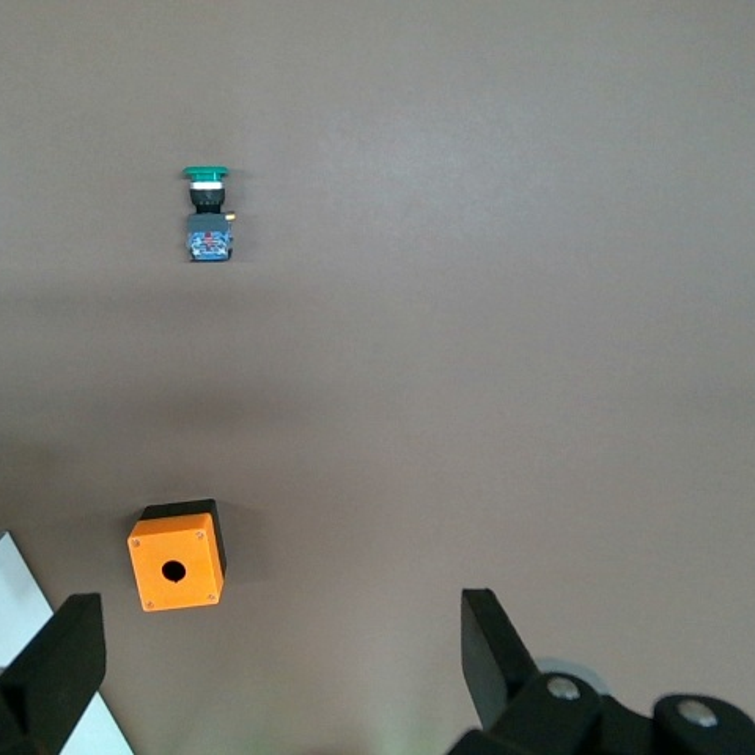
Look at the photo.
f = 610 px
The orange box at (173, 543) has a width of 0.08 meters.
